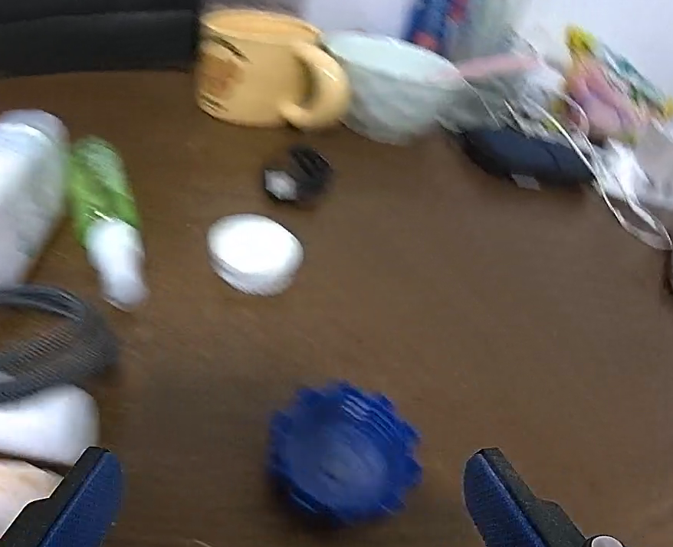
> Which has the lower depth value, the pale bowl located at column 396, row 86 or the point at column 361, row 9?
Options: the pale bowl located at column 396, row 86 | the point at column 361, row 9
the pale bowl located at column 396, row 86
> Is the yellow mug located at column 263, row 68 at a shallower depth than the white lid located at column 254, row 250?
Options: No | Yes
No
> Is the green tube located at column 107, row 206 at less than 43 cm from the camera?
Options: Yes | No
Yes
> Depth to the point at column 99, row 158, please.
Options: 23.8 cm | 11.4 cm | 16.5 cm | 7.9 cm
23.8 cm
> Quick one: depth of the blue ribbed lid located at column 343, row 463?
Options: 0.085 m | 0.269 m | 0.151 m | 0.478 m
0.151 m
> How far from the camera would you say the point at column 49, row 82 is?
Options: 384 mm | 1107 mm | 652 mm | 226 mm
384 mm
